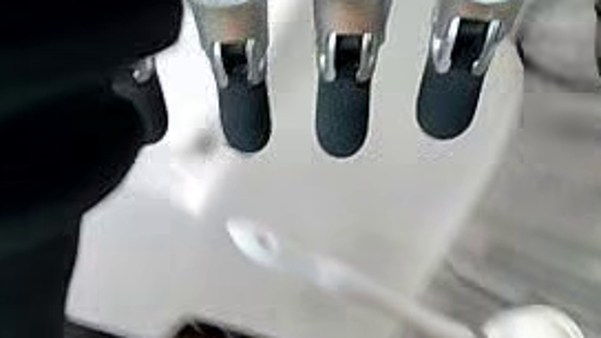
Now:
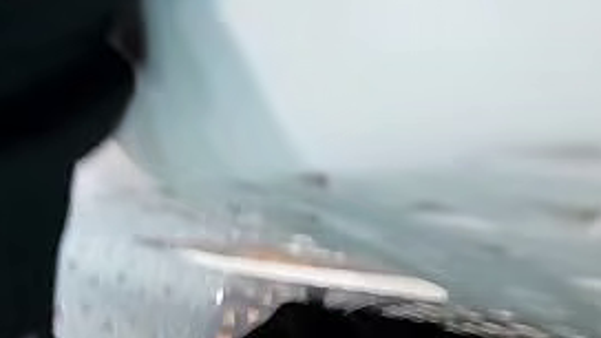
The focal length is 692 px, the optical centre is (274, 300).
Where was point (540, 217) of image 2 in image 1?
out of view
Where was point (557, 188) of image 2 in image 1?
out of view
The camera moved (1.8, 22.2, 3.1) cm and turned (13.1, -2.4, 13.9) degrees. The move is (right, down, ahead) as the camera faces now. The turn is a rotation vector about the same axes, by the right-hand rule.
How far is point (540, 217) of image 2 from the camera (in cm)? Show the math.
Same point in image 1: out of view, so can't triangulate
Depth ≈ 6.9 cm
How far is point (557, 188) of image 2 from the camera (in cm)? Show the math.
Same point in image 1: out of view, so can't triangulate
Depth ≈ 6.2 cm
